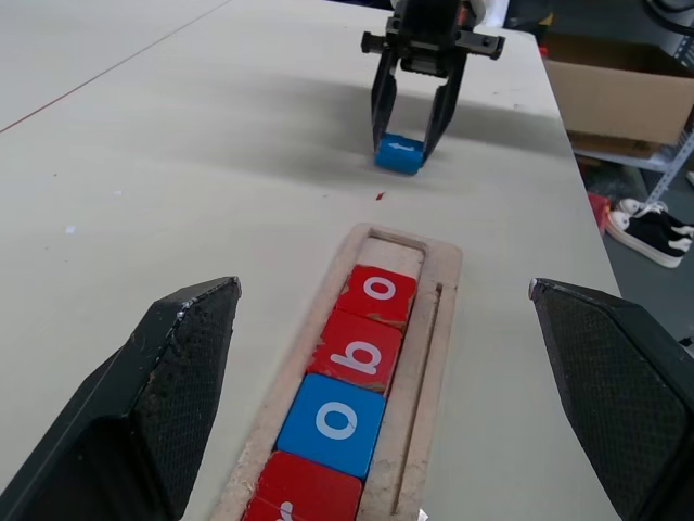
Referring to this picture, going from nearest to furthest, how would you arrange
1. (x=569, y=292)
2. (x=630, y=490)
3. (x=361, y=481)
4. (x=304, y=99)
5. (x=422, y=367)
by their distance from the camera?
(x=630, y=490) → (x=569, y=292) → (x=361, y=481) → (x=422, y=367) → (x=304, y=99)

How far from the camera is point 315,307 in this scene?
7.08 inches

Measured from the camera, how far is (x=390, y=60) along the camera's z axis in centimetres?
25.7

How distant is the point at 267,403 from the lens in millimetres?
148

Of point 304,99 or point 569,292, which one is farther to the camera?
point 304,99

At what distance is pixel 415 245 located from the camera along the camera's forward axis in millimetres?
211

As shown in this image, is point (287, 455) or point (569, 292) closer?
point (569, 292)

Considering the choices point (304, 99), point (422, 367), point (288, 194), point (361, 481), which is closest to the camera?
point (361, 481)

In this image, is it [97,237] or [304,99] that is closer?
[97,237]

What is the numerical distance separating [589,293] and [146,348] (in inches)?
3.23

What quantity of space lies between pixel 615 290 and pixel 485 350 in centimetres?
8.2

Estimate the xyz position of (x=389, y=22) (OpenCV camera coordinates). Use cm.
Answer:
(2.5, -14.1, 24.9)

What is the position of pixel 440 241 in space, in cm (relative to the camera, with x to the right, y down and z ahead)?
(4.8, -1.1, 21.8)

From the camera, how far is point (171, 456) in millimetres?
66

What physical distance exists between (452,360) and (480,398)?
0.018m

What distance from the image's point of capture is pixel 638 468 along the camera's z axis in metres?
0.065

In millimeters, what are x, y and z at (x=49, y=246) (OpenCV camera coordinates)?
(-135, -7, 192)

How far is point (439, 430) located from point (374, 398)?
2.7cm

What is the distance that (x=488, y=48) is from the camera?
0.247m

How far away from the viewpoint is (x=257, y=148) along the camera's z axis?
268 mm

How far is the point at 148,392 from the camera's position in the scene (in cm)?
6.1

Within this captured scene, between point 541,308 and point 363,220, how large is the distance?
137 millimetres

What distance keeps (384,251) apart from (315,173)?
0.076 metres
